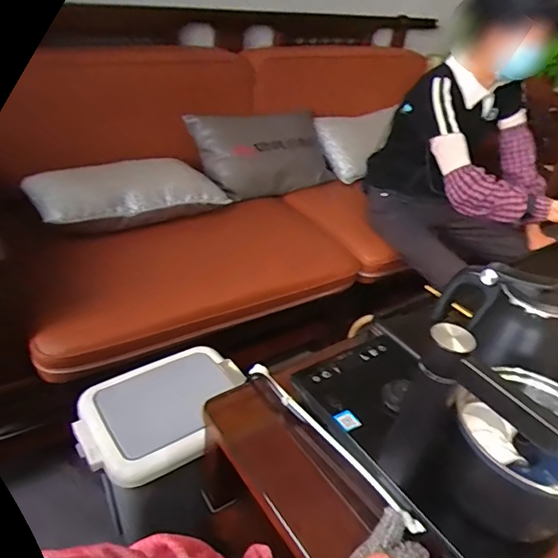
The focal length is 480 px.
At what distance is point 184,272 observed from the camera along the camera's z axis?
109.0 cm

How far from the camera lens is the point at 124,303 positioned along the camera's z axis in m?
0.992

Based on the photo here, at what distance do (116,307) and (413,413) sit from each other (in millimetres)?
646

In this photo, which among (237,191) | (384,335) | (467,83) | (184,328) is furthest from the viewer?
(237,191)

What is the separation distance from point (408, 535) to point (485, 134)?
3.707 ft

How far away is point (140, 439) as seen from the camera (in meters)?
0.824

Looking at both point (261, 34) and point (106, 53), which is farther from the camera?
point (261, 34)

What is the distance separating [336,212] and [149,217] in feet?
1.988

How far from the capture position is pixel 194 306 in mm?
1070

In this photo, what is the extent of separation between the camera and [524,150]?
4.448 feet

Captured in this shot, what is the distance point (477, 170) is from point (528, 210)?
0.155 meters

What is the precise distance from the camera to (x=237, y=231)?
1.338 m

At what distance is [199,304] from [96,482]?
49.1cm

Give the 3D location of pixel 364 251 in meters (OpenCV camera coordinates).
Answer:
(0.246, -0.078, 1.399)

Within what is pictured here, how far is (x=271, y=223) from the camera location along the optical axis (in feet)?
4.665

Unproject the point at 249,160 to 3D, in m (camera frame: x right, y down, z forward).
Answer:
(-0.087, -0.355, 1.454)

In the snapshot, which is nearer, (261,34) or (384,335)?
(384,335)

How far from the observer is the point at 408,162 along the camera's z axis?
141.0 centimetres

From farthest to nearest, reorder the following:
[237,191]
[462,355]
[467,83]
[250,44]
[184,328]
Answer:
[250,44] → [237,191] → [467,83] → [184,328] → [462,355]

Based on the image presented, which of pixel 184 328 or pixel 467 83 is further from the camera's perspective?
pixel 467 83

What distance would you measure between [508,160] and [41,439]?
4.607 feet

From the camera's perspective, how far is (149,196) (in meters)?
1.208

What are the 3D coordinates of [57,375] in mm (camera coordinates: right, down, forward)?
(-439, 192, 959)
